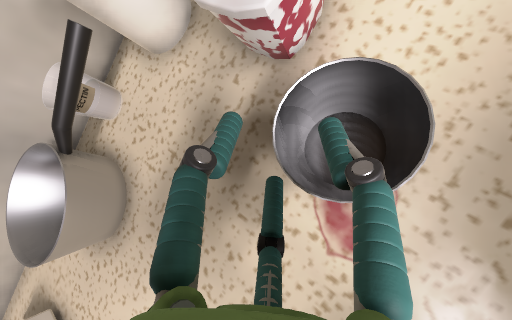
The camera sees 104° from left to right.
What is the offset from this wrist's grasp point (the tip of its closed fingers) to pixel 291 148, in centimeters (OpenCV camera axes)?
(1.7, -0.7, 4.4)

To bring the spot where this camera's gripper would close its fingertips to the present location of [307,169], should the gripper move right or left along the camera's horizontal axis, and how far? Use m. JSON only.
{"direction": "right", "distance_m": 0.037}

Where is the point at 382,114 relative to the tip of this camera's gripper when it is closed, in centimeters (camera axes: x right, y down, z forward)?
(9.2, -3.5, 3.8)

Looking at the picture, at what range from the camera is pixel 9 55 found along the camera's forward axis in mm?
282

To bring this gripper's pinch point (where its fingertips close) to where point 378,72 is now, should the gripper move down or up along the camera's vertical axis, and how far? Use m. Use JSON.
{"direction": "up", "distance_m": 0.052}

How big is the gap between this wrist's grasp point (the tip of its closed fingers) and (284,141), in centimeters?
3.2

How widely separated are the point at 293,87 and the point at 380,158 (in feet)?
0.380

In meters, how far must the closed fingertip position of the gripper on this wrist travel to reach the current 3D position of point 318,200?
0.105

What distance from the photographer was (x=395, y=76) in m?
0.118

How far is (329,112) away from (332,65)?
0.259 feet

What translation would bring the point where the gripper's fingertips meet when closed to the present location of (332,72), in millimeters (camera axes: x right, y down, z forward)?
(39, -57, 8)

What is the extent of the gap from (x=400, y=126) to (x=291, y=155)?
0.082 metres

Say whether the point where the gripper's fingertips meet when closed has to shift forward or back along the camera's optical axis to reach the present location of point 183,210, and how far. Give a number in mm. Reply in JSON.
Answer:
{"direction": "back", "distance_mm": 63}

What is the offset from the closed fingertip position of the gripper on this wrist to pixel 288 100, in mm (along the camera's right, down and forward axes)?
(9, -40, 14)

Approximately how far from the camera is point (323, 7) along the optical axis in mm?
225

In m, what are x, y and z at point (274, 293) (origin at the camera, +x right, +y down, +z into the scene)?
(0.009, 0.065, 0.097)

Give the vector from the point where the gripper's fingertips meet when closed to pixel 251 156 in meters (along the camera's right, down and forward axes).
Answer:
(-0.019, -0.001, 0.116)

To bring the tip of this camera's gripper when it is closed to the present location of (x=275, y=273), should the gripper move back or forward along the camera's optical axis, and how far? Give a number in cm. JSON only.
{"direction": "back", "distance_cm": 2.3}

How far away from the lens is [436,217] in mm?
170

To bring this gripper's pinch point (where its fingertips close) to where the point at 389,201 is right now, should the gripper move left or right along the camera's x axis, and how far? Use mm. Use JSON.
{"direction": "right", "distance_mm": 32}
